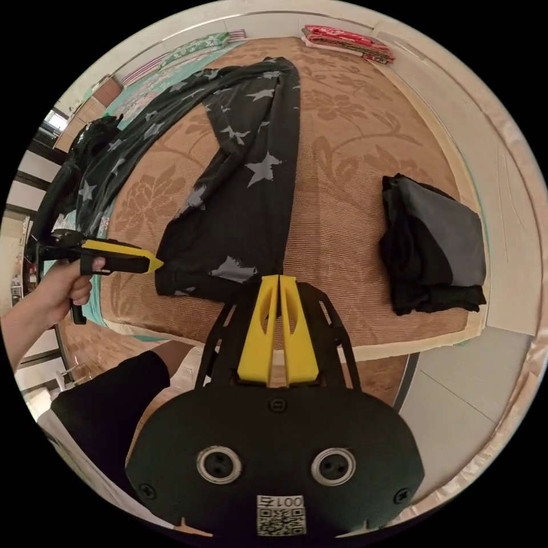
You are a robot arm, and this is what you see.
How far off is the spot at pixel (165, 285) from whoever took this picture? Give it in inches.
8.7 inches.
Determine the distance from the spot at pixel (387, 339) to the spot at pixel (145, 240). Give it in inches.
18.3 inches.
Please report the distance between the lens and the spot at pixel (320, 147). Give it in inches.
8.8 inches.
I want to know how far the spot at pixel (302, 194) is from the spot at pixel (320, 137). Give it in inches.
5.7 inches.
